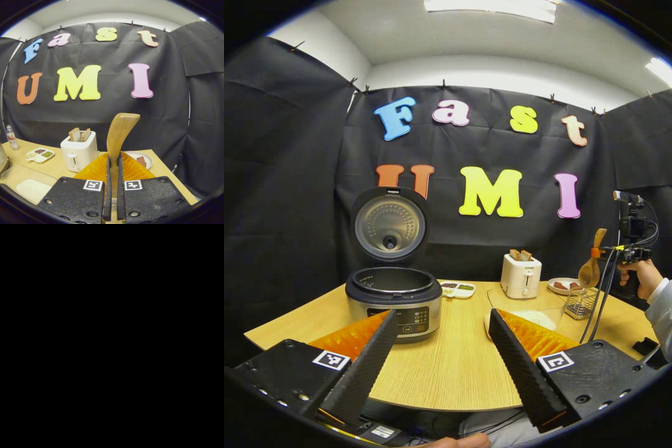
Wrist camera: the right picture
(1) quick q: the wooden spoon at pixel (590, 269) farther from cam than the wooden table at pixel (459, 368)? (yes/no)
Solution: Yes
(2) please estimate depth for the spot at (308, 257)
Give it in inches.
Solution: Approximately 31.6 inches
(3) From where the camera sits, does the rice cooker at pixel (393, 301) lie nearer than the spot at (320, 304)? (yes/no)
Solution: Yes
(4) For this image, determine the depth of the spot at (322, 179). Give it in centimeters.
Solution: Approximately 86.4 centimeters
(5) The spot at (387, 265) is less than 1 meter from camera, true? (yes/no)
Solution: Yes
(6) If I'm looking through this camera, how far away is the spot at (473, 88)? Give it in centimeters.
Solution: Approximately 97.8 centimeters
